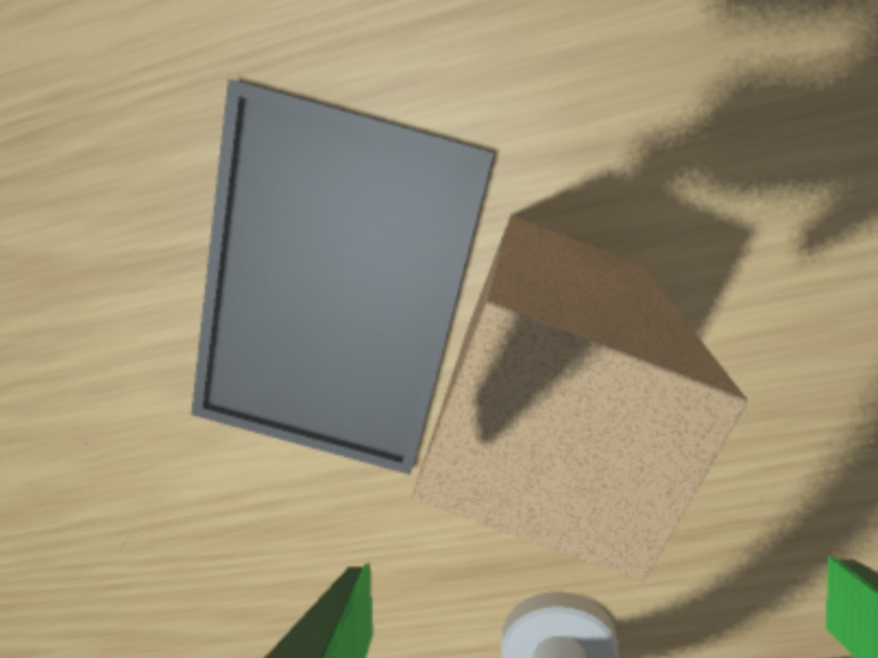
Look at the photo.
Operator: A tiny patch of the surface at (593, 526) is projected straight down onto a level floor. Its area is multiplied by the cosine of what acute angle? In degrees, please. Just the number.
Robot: 0
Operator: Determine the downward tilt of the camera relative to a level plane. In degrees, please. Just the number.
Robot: 71
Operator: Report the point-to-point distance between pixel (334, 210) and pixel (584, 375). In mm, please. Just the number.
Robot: 257
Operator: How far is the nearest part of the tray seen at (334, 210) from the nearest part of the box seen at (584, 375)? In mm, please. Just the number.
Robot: 12
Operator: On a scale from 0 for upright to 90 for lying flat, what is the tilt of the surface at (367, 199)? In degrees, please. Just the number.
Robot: 90
